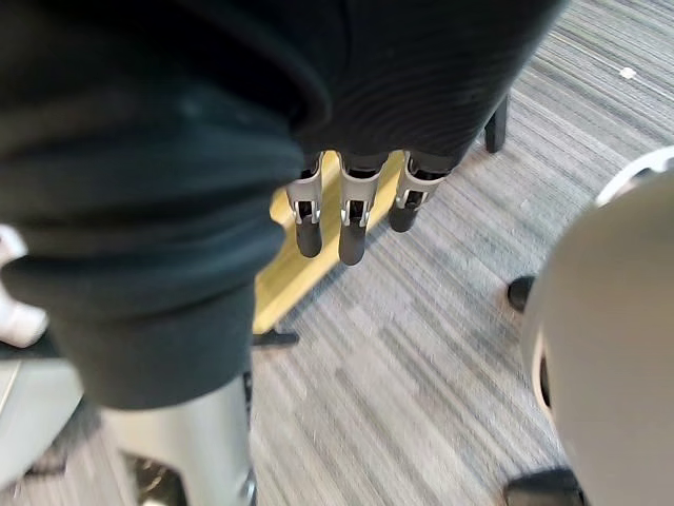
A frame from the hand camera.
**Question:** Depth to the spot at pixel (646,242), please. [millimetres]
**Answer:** Maybe 120 millimetres.

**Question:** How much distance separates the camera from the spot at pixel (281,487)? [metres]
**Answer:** Somewhere near 0.645 metres.

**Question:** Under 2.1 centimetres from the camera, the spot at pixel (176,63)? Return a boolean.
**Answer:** False

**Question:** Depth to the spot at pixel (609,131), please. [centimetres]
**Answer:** 50.4 centimetres or so.

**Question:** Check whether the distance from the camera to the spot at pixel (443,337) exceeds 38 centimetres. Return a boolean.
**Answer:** True

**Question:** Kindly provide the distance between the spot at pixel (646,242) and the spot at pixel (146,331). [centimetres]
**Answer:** roughly 16.5 centimetres

